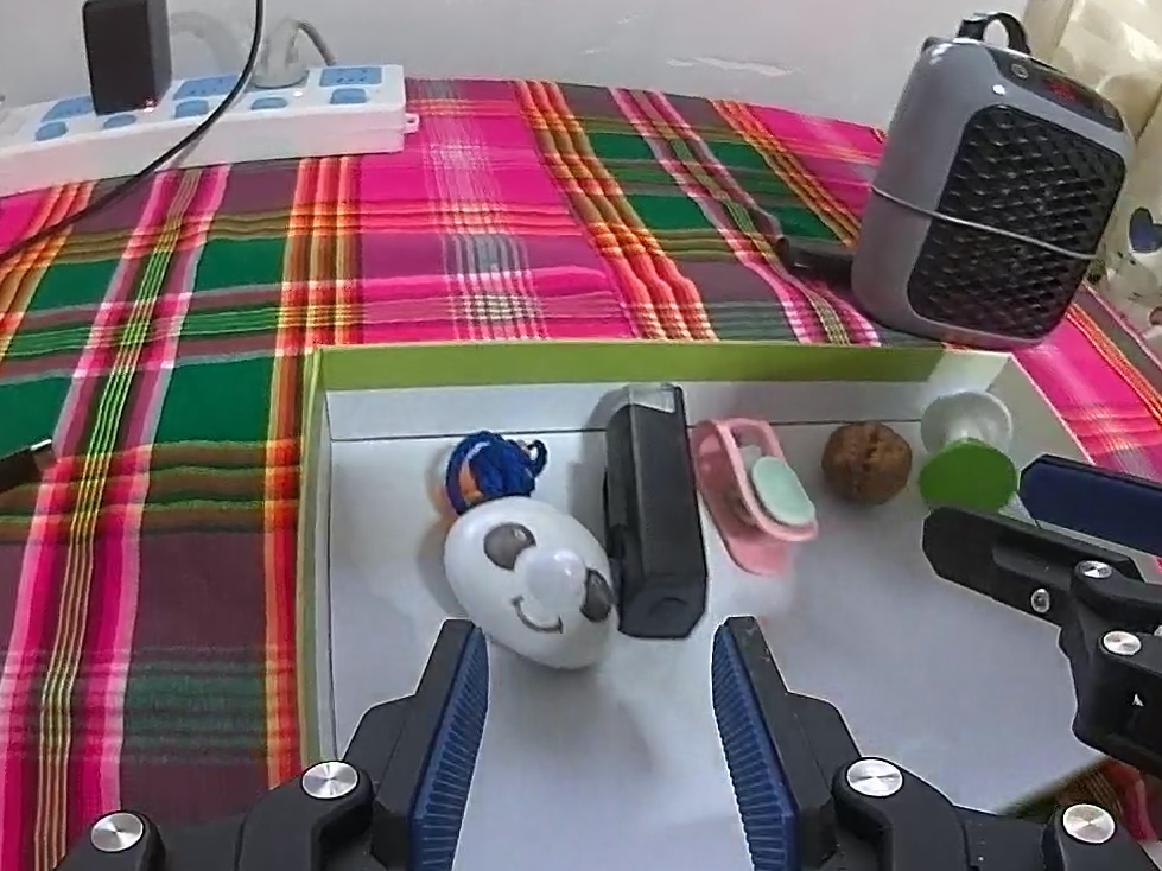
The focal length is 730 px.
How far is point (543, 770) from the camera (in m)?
0.149
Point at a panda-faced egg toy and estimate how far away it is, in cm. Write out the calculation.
Pixel: (528, 570)
Opposite edges: (445, 542), (615, 615)
Span in the image = √((615 − 445)² + (615 − 542)²) = 185 px
True span ≈ 4.2 cm
Distance from the camera = focal length × true span ÷ span in the image = 730 × 4.2 ÷ 185 = 16.6 cm
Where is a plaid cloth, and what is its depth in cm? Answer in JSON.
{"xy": [80, 650], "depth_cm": 14.2}
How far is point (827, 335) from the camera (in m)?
0.283
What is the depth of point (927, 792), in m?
0.073
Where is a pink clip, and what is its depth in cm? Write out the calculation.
Pixel: (760, 544)
Opposite edges: (717, 421), (785, 568)
Span in the image = √((785 − 717)² + (568 − 421)²) = 162 px
True span ≈ 4.6 cm
Distance from the camera = focal length × true span ÷ span in the image = 730 × 4.6 ÷ 162 = 20.7 cm
